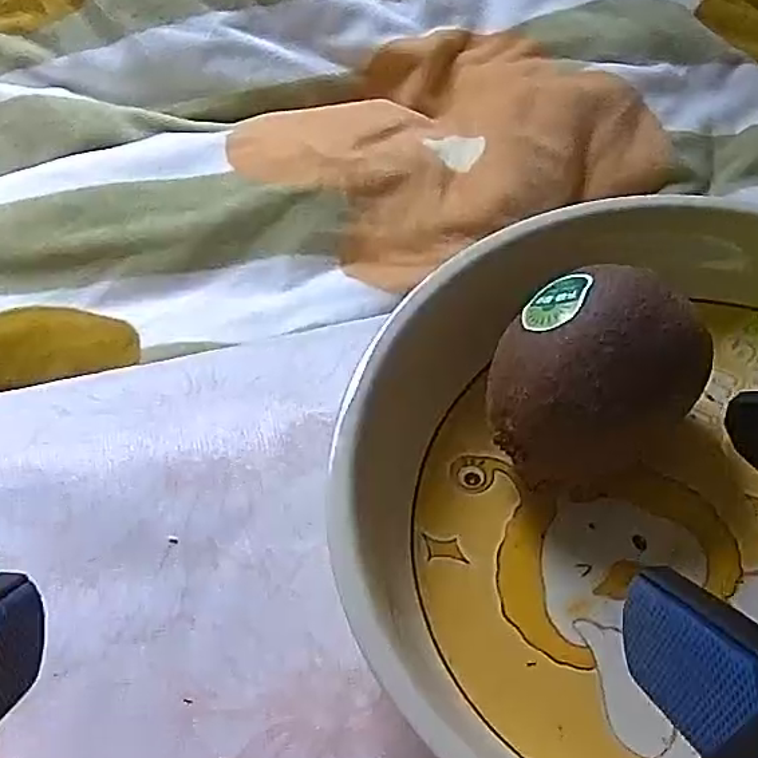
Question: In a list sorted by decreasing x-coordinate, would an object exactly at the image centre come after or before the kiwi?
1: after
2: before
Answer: 1

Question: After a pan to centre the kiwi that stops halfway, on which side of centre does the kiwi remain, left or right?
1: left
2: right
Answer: 2

